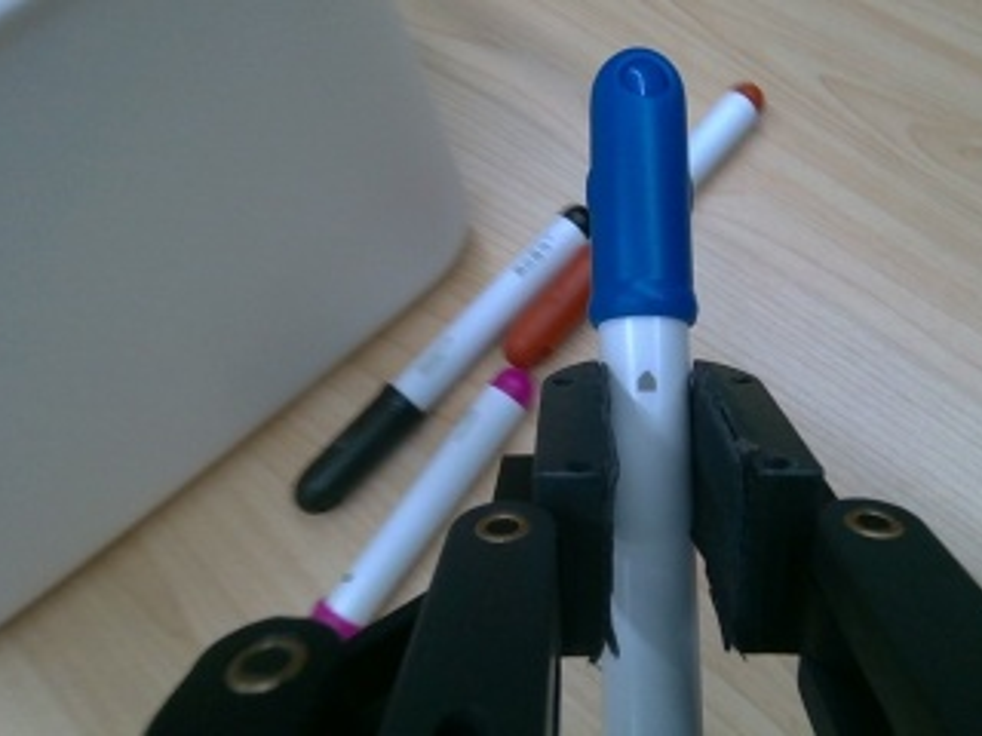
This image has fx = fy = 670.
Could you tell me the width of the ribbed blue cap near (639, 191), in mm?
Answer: My estimate is 17 mm.
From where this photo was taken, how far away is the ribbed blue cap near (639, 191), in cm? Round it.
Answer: It's about 11 cm away.
